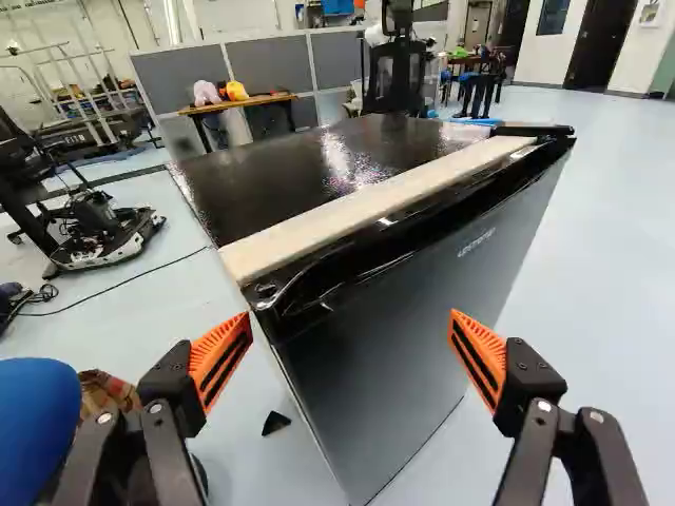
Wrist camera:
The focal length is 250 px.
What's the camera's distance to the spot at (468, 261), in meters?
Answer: 0.285 meters
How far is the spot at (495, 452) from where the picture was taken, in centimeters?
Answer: 68.8 centimeters
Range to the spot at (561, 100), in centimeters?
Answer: 448.2 centimeters
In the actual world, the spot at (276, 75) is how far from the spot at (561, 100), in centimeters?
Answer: 513.6 centimeters
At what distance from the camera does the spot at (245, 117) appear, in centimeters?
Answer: 263.8 centimeters
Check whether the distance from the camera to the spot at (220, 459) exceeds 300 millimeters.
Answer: yes
